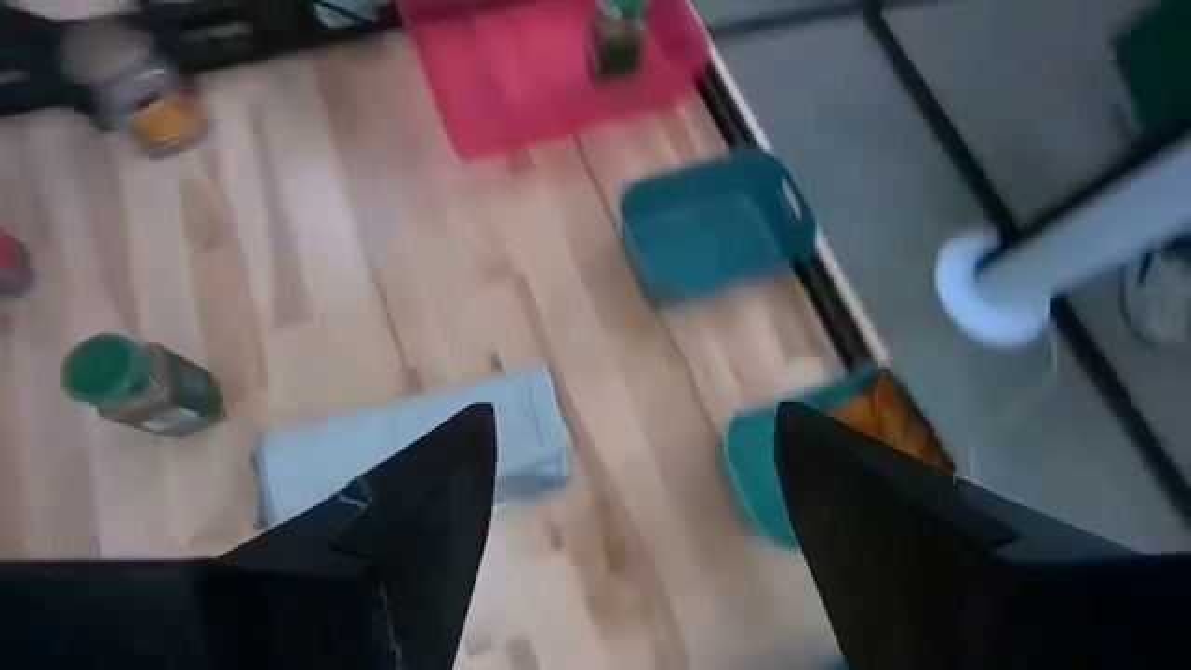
[request] If you covered the half of the photo that does show the jar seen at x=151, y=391, which half would stay visible, right or left?
Options: left | right
[reply] right
[request] Which way should the camera pan to push the jar further from the centre of the view, right or left?
Options: right | left
[reply] right
